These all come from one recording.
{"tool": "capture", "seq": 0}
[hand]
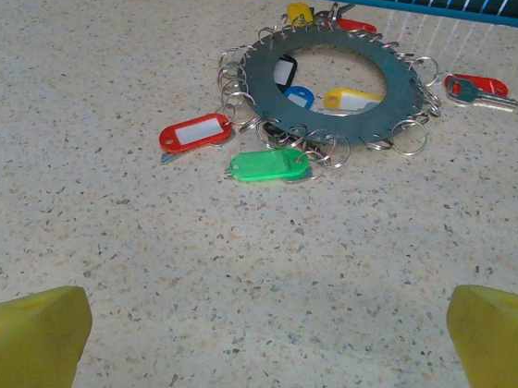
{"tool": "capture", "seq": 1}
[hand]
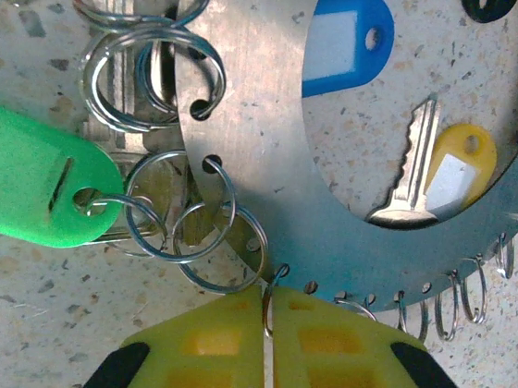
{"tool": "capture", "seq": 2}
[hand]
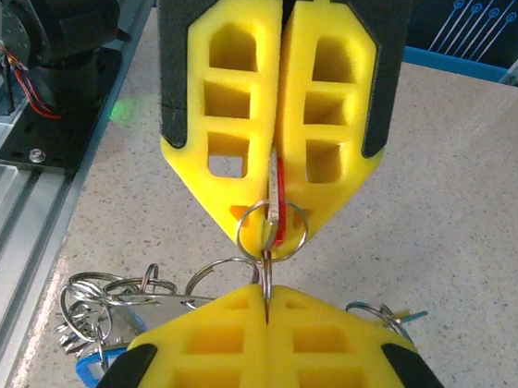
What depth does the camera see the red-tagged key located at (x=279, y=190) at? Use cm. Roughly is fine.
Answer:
About 8 centimetres from the camera.
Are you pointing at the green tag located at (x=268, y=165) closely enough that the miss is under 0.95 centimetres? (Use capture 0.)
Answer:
No
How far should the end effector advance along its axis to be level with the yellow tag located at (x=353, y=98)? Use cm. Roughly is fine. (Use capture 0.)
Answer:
About 19 centimetres along the axis.
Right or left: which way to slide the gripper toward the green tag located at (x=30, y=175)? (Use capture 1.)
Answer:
For the green tag located at (x=30, y=175), it's left.
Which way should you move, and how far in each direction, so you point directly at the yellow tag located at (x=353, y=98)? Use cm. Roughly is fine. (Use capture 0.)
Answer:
Approximately 6 centimetres right and 0 centimetres up.
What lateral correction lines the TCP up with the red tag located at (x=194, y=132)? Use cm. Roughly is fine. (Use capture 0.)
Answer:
Roughly 5 centimetres left.
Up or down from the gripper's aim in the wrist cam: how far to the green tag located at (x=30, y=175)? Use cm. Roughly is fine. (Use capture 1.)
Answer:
Around 4 centimetres up, I think.
